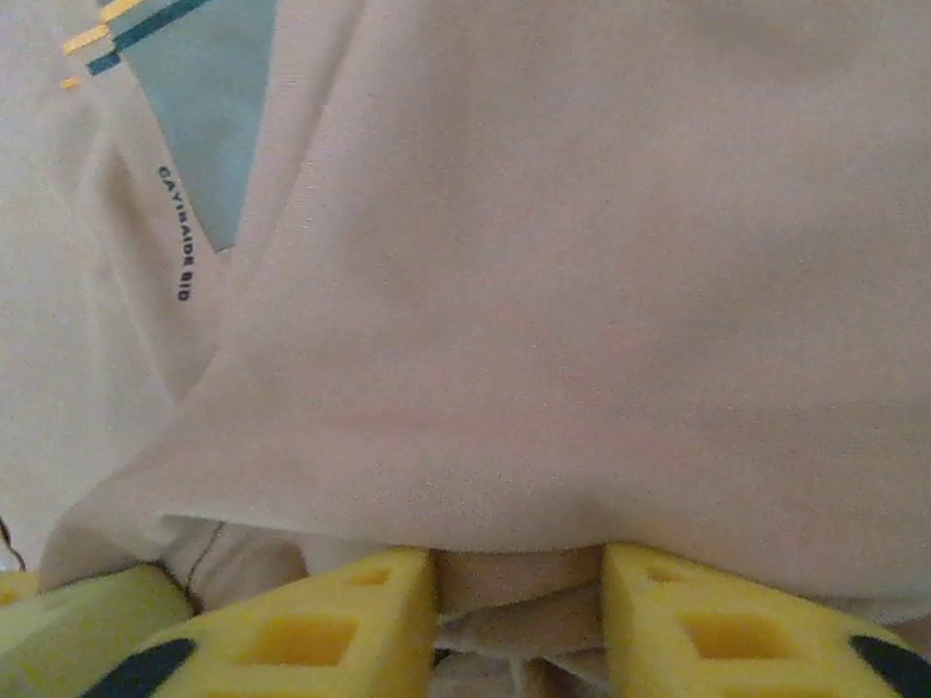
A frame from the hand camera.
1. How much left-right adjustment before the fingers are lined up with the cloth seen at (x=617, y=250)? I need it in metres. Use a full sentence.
Compared with the fingertips, the cloth sits off to the side by 0.015m to the right.
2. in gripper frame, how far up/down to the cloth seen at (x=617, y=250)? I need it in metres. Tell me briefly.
It's 0.043m up in the gripper's frame.
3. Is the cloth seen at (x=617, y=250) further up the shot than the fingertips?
Yes.
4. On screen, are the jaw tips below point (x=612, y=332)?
Yes.
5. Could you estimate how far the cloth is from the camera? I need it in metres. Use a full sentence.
Seen from the camera, the cloth lies at a depth of 0.094m.
